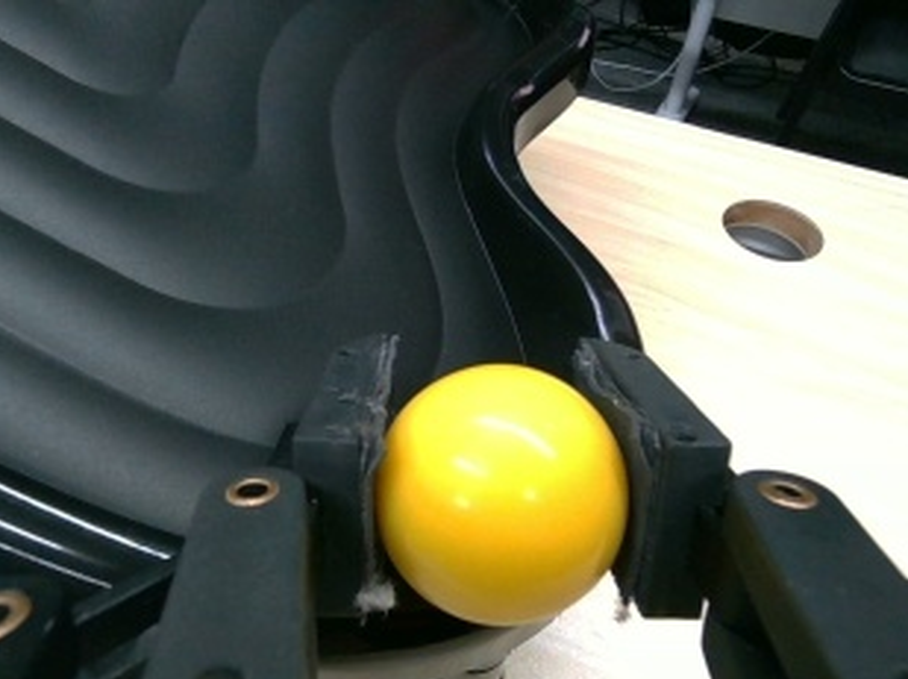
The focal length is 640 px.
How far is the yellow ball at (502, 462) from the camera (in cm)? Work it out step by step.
Actual size ≈ 3.3 cm
Edge pixels: (502, 365), (502, 624)
Apparent size = 624 − 365 = 259 px
Depth = focal length × actual size / apparent size = 640 × 3.3 / 259 = 8.2 cm
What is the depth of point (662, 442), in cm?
7.5
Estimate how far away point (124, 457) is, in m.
0.090
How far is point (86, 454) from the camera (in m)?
0.088
